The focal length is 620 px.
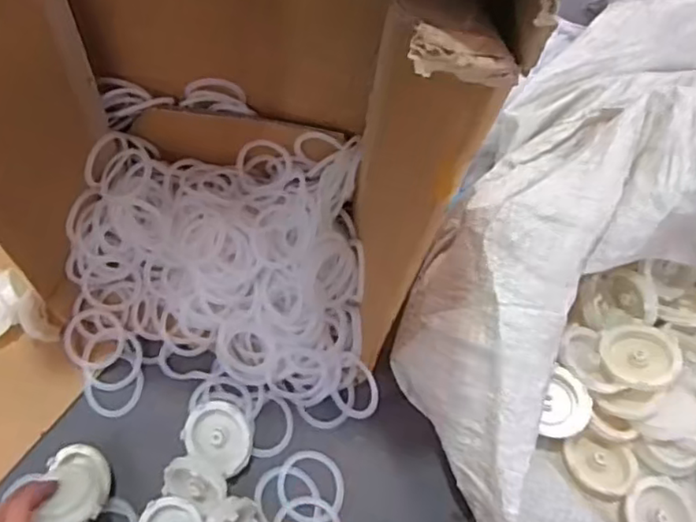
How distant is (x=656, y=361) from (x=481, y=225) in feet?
0.618

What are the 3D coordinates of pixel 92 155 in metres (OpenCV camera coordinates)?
(-0.240, -0.097, 0.540)

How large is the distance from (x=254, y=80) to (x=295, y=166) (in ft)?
0.323

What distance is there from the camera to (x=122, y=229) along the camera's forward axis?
0.589 meters

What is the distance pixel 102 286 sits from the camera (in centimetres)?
60.6

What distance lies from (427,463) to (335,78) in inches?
13.85

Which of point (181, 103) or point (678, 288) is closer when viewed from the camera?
point (181, 103)

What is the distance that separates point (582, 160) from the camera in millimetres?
579

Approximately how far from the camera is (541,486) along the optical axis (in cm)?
60.3

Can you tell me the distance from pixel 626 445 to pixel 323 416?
263 millimetres

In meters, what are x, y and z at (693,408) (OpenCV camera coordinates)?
(0.285, 0.117, 0.624)

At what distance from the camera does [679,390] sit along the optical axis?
0.613m

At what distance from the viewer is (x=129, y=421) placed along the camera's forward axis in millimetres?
599

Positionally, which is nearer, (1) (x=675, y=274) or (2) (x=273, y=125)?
(2) (x=273, y=125)

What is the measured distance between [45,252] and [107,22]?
21.8cm

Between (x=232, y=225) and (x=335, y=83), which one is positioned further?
(x=232, y=225)

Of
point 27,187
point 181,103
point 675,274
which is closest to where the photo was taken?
point 27,187

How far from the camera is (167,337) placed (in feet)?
2.015

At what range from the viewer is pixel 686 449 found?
0.634m

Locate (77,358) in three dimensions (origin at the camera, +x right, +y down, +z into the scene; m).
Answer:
(-0.269, 0.096, 0.598)

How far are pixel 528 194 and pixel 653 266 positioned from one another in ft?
0.633

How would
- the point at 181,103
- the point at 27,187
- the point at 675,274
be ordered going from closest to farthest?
the point at 27,187 < the point at 181,103 < the point at 675,274

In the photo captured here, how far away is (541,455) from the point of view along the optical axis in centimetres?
62.3
